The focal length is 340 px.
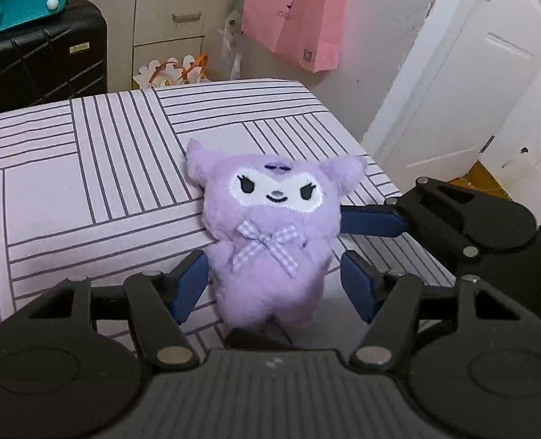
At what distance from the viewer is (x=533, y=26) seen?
0.680m

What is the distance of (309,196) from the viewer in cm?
16.5

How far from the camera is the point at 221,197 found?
166 mm

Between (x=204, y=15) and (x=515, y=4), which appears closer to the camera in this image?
(x=515, y=4)

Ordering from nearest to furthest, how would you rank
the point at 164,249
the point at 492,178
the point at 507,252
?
the point at 507,252, the point at 164,249, the point at 492,178

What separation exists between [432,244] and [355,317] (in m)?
0.058

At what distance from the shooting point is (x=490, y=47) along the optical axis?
0.663 metres

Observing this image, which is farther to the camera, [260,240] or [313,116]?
[313,116]

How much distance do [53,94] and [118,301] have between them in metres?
0.710

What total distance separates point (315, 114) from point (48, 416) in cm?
28.8

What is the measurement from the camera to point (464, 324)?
2.57 inches

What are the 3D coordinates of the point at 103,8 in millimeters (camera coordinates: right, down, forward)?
(-445, -541, 687)

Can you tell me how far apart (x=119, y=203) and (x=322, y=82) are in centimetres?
70.3

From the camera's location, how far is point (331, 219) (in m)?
0.167

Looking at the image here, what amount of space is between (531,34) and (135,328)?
47.92 inches

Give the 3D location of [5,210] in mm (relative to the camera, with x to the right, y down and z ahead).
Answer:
(-151, 0, 151)

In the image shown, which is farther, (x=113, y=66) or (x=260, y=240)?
(x=113, y=66)

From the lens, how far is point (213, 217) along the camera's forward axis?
0.167 metres

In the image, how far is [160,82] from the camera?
93.7cm

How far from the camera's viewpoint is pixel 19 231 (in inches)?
5.84

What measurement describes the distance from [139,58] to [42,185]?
0.906 metres

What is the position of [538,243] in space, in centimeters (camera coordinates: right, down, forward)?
(12.4, 1.6, 12.2)

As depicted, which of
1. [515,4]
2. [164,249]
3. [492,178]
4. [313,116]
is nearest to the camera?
[164,249]
